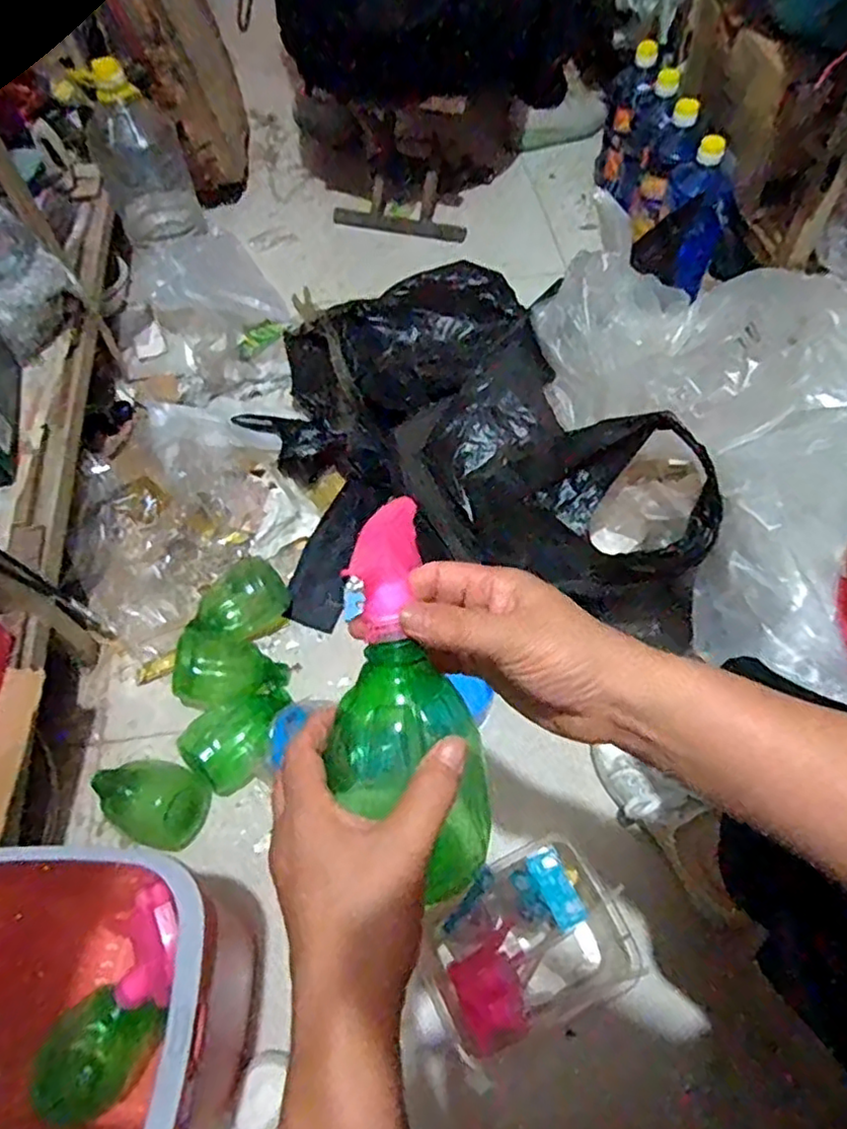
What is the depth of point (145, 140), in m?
1.103
